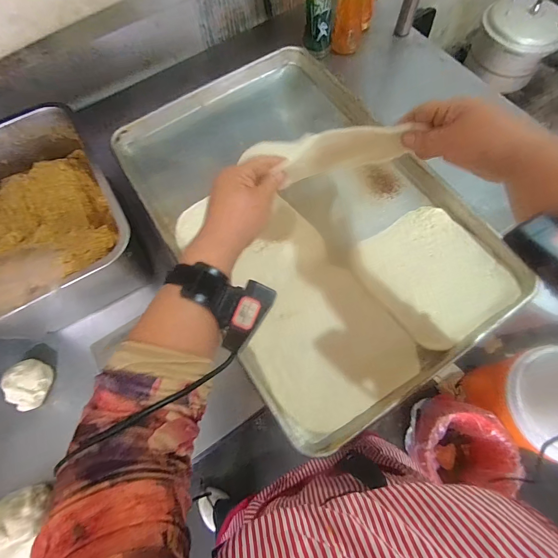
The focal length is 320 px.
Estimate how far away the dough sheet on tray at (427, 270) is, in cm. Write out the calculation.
Edges: (388, 226), (479, 327)
Real size ~ 19.8 cm
Size in the image = sqrt((479 - 388)**2 + (327 - 226)**2) = 136 px
Distance from the camera = focal length * real size / size in the image = 320 * 19.8 / 136 = 46.6 cm
